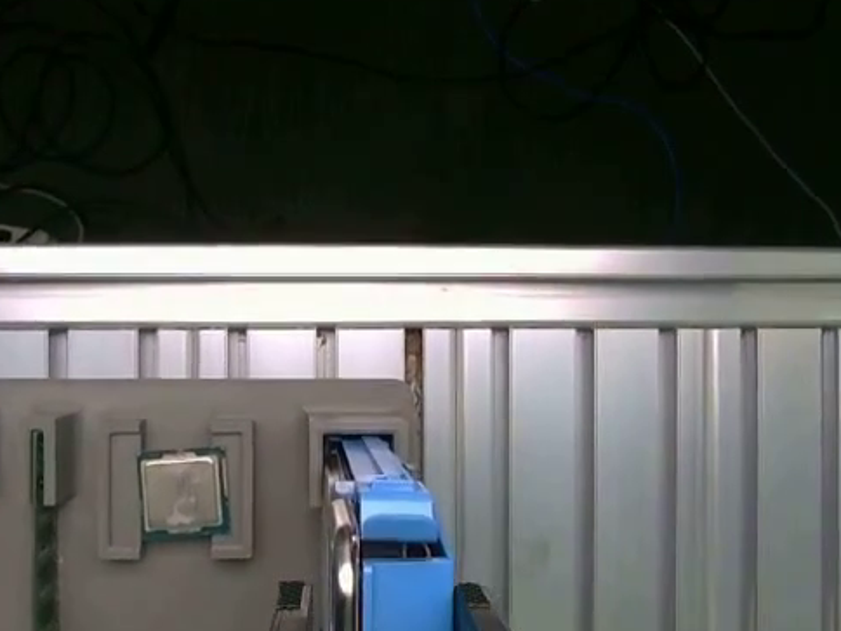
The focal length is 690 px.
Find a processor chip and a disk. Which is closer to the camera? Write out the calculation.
Processor chip: at (183, 492), depth ≈ 28.7 cm
Disk: at (403, 569), depth ≈ 15.3 cm
Depths: 15.3 < 28.7
Closer to the camera: disk
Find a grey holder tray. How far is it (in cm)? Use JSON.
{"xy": [13, 412], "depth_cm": 29.3}
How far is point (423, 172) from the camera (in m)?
1.15
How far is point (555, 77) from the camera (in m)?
1.16
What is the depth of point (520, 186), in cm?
115.8
